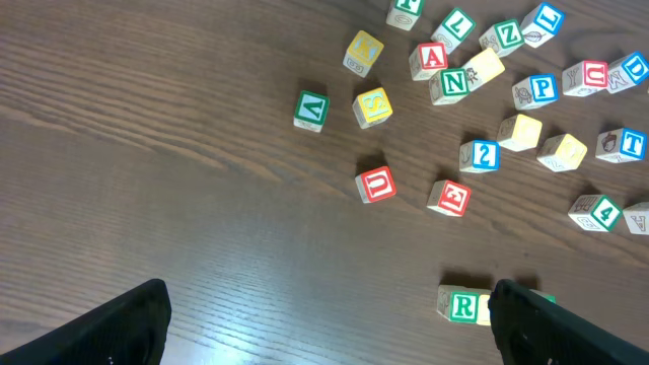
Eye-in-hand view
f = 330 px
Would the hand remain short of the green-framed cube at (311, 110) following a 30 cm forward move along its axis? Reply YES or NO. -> NO
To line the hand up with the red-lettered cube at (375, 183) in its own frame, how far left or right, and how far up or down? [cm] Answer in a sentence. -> The in-plane displacement from the gripper axis to the red-lettered cube at (375, 183) amounts to 4.9 cm right and 7.4 cm down.
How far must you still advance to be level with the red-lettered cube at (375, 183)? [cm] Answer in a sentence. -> To be level with the red-lettered cube at (375, 183), the gripper must still advance 22.7 cm.
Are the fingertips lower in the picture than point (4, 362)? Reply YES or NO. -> NO.
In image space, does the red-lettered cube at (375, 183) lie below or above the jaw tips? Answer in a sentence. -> The red-lettered cube at (375, 183) appears above the jaw tips in the shot.
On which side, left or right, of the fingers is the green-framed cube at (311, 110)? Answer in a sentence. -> Compared with the jaws, the green-framed cube at (311, 110) is off to the left.
